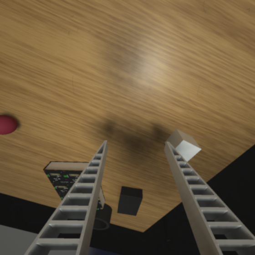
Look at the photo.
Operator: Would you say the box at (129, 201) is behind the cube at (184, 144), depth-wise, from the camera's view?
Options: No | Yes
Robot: Yes
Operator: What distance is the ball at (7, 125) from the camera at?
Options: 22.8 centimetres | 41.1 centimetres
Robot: 22.8 centimetres
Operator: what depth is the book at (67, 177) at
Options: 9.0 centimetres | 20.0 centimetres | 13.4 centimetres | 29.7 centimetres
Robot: 29.7 centimetres
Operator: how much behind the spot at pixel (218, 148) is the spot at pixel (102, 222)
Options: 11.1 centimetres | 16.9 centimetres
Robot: 16.9 centimetres
